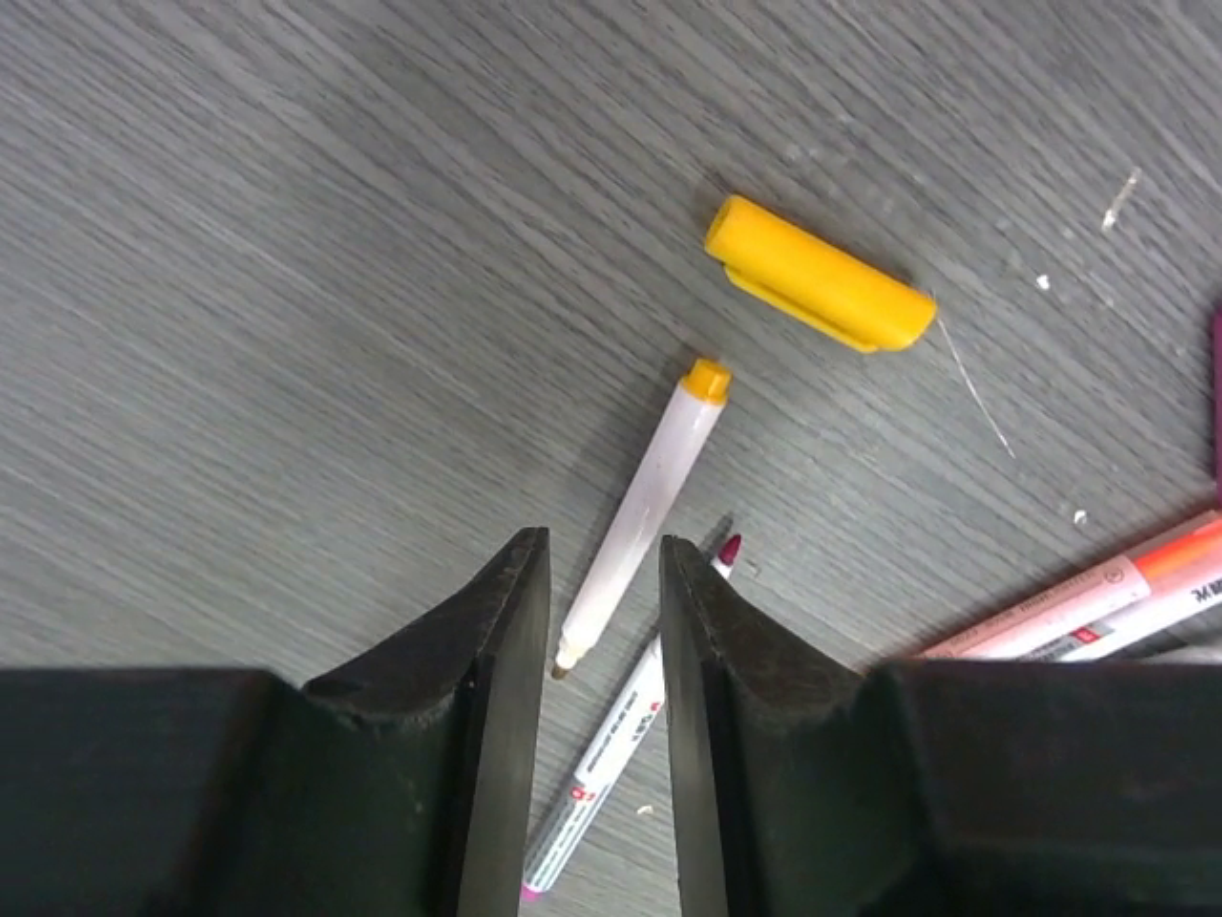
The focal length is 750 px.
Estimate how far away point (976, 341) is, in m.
0.145
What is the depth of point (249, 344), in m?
0.148
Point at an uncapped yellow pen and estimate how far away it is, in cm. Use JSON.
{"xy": [640, 507], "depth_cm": 15.6}
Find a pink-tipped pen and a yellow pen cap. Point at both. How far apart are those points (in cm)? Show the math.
Pink-tipped pen: pixel (621, 755), depth ~ 18.9 cm
Yellow pen cap: pixel (821, 274), depth ~ 13.0 cm
Offset across the image ~ 11.2 cm
Depth offset = 18.9 - 13.0 = 5.9 cm
Straight-line distance = sqrt(offset across the image**2 + depth offset**2) = sqrt(11.2**2 + 5.9**2) = 12.7 cm
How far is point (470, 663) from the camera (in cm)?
8.3
